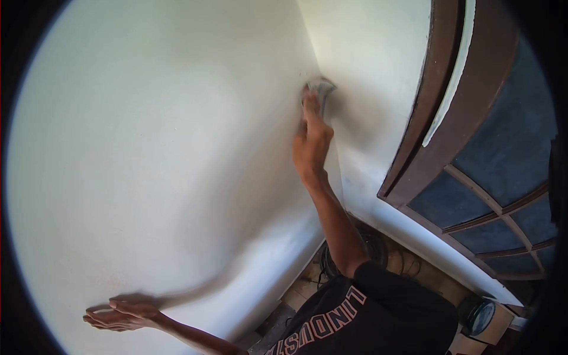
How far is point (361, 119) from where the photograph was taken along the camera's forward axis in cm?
36.0

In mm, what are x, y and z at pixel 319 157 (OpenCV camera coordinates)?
(60, -41, 310)

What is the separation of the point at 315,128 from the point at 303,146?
0.122 ft

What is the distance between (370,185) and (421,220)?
0.266 metres

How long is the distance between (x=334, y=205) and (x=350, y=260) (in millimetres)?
133

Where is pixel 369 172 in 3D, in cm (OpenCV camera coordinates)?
(28.8, -3.1, 57.7)

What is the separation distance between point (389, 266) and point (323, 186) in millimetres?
1332

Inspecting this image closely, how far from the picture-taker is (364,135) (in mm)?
411

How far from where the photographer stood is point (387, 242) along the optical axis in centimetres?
125.6

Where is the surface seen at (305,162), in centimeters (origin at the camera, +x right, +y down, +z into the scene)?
(3.5, -3.2, 31.3)

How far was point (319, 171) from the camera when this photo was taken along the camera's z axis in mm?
321

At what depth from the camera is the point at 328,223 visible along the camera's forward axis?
13.47 inches

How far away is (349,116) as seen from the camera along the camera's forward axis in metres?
0.375

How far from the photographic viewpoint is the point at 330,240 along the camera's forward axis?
355 mm

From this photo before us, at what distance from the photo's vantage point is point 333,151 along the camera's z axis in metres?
0.598

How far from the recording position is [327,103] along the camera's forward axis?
0.382 m
